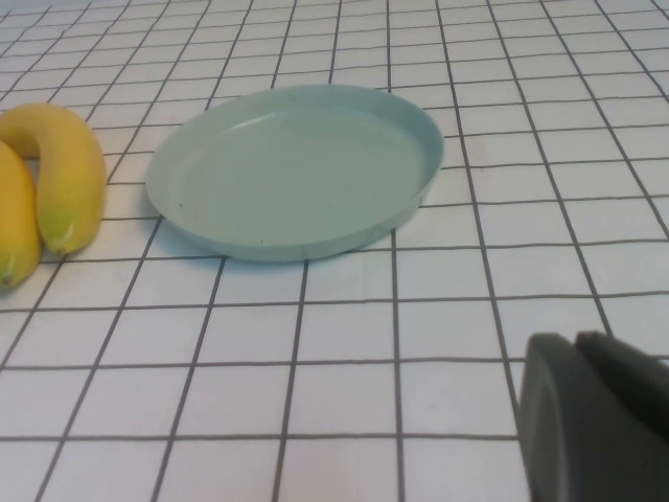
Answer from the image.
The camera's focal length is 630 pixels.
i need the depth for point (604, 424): Around 8.3 centimetres.
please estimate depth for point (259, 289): Around 34.1 centimetres.
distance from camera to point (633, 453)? Around 7.6 centimetres.
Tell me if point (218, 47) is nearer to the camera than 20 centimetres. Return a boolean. False
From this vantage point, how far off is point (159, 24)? Around 66.9 centimetres.
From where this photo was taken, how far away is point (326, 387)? Around 28.6 centimetres.
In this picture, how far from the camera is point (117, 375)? Around 30.3 centimetres.
